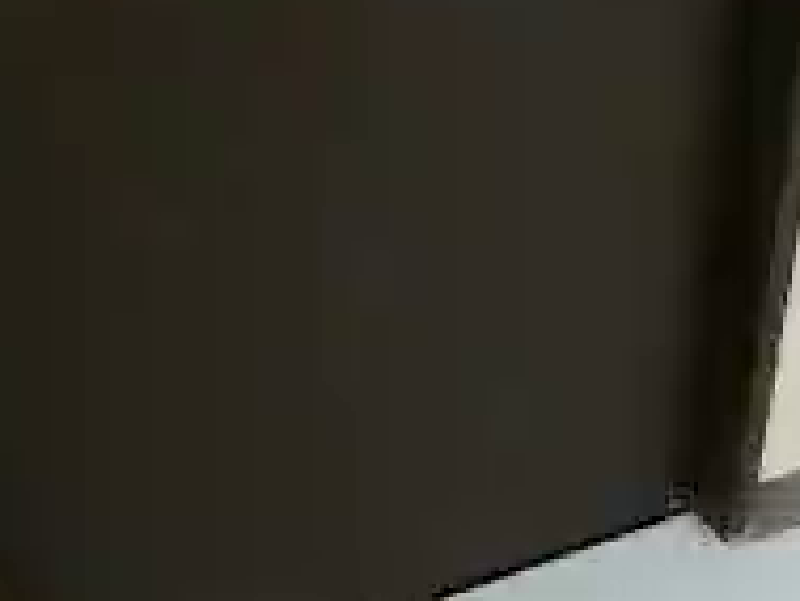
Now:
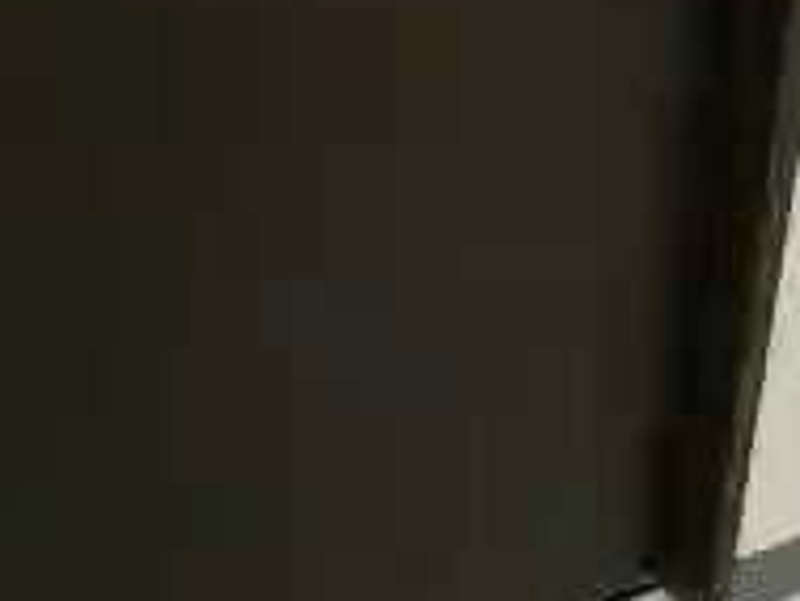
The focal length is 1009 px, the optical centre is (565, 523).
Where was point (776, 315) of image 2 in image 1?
[796, 257]
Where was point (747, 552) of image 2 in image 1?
[767, 480]
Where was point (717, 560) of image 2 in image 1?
[739, 490]
